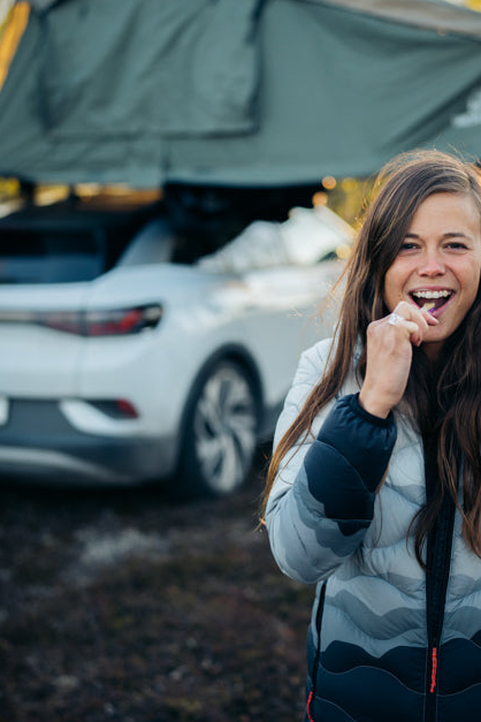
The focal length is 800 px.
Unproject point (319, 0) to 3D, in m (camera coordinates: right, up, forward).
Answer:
(0.42, 1.91, 4.21)

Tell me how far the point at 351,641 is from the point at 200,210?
3.48 metres

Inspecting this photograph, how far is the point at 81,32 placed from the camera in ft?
15.4

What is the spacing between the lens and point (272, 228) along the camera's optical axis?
5176mm

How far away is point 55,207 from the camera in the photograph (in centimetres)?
470

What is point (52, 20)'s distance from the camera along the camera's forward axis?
4782 mm

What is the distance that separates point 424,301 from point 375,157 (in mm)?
2942

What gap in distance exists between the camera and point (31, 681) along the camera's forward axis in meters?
2.98

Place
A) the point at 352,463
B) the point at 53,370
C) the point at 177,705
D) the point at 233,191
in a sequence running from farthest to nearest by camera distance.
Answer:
the point at 233,191 → the point at 53,370 → the point at 177,705 → the point at 352,463

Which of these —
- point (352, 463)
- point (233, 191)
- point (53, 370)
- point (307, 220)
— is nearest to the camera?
point (352, 463)

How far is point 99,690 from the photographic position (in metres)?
2.92

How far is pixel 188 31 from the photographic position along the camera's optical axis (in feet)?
14.6

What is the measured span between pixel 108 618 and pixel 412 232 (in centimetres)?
248

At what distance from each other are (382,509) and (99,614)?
91.3 inches

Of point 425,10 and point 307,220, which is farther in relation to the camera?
point 307,220

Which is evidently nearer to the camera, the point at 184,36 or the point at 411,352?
the point at 411,352

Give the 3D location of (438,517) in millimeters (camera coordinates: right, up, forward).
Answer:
(350, -276, 1391)

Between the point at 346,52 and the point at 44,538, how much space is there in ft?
9.89

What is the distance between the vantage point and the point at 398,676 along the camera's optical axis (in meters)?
1.37

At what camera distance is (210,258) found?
14.9 ft

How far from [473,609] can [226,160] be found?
3.45 meters

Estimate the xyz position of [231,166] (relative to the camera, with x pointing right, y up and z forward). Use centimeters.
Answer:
(-5, 107, 441)
